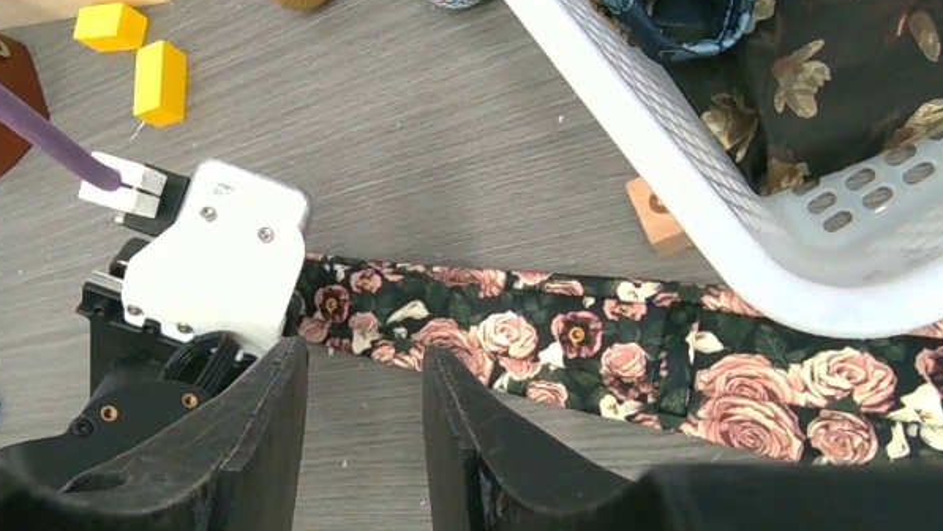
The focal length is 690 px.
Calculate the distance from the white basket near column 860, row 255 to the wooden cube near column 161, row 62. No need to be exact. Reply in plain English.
In the real scene, the white basket near column 860, row 255 and the wooden cube near column 161, row 62 are separated by 41 centimetres, point to point.
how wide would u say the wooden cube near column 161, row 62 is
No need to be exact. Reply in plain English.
The wooden cube near column 161, row 62 is approximately 3 centimetres in width.
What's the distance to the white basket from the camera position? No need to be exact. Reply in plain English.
From where the picture was taken, the white basket is about 26 centimetres away.
